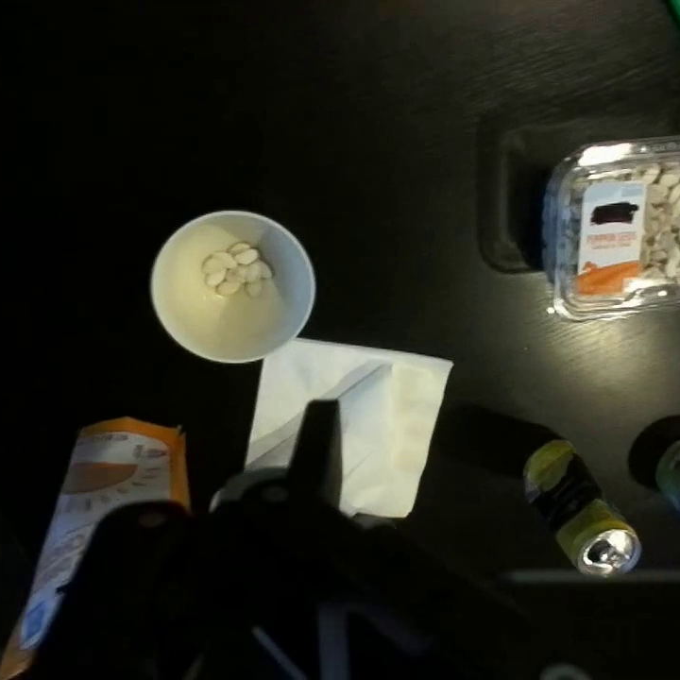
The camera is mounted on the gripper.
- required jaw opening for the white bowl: 4.6in
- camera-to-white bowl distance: 21.6in
